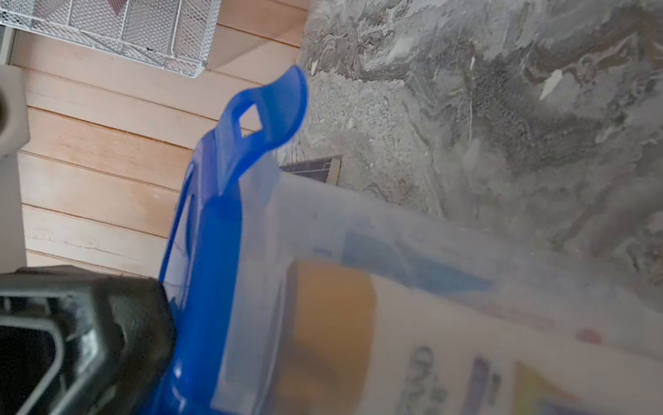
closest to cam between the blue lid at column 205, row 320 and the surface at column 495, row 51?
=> The blue lid at column 205, row 320.
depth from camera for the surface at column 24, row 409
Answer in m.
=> 0.084 m.
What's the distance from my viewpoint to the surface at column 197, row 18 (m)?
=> 0.618 m.
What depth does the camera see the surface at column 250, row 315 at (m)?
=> 0.090 m.
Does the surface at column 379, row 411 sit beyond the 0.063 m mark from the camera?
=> Yes.
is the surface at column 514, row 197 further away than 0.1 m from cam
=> Yes.
